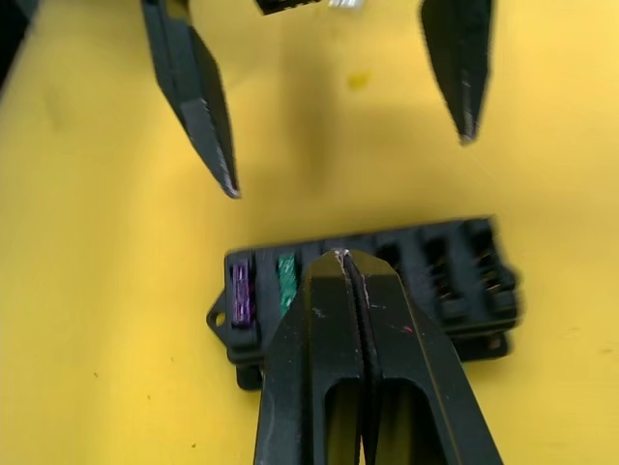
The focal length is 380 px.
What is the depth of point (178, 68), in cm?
11.6
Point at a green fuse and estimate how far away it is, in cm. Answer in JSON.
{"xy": [286, 266], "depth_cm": 12.2}
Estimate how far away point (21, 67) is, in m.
0.22
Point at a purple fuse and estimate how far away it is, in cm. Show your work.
Location: (244, 305)
Opposite edges: (243, 261), (243, 327)
Apparent size = 327 - 261 = 66 px
Actual size ≈ 2.1 cm
Distance = focal length · actual size / apparent size = 380 · 2.1 / 66 = 12.1 cm
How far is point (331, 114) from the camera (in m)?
0.18
